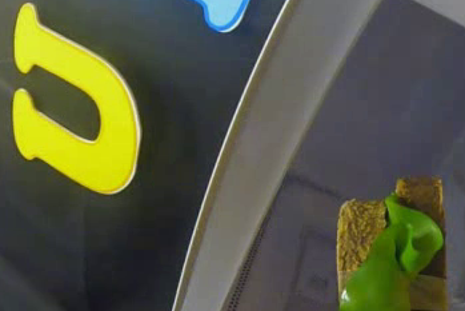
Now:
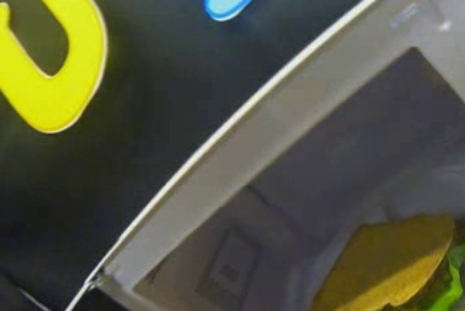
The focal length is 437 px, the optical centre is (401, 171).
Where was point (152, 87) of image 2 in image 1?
[193, 116]
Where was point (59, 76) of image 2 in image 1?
[101, 138]
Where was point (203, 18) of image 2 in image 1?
[210, 34]
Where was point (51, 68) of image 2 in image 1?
[91, 133]
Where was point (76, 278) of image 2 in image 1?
out of view
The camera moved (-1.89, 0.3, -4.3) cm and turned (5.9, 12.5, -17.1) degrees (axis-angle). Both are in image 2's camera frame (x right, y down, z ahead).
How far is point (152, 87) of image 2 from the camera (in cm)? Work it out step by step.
Same point in image 1: (193, 116)
Lens distortion: too large to triangulate
Estimated depth: about 51.8 cm
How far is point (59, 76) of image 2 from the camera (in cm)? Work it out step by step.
Same point in image 1: (101, 138)
Lens distortion: too large to triangulate
Estimated depth: about 50.0 cm
